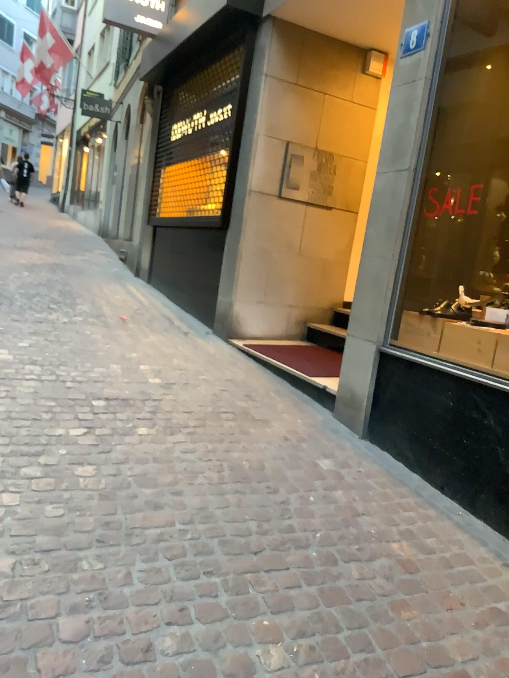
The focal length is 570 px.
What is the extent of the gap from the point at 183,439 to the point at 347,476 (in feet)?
2.86

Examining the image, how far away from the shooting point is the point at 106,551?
6.50 ft

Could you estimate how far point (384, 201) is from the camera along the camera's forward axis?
11.1 feet

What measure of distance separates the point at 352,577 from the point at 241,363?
273cm

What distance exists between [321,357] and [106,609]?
336 cm

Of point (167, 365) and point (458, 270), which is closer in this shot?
point (458, 270)

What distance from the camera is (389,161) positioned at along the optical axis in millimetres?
3396

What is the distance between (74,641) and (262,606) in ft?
1.92

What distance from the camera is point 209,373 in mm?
4234

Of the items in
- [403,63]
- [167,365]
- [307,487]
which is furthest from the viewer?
[167,365]

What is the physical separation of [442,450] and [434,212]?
1.34 meters

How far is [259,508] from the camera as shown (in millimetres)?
2426

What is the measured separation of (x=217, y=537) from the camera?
216cm

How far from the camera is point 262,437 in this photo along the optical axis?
3.22m

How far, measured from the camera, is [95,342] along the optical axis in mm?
4512

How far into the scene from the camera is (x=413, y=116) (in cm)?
329

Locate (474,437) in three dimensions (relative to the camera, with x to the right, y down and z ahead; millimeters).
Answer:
(1050, 501, 2709)

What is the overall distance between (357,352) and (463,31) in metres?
1.94

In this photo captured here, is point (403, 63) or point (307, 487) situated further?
point (403, 63)

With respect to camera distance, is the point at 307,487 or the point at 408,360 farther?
the point at 408,360

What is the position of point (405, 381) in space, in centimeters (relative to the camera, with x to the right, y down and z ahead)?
(85, 28, 318)

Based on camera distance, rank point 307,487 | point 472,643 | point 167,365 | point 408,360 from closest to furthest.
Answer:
1. point 472,643
2. point 307,487
3. point 408,360
4. point 167,365

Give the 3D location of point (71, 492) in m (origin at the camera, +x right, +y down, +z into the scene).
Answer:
(-0.74, 0.66, 2.32)
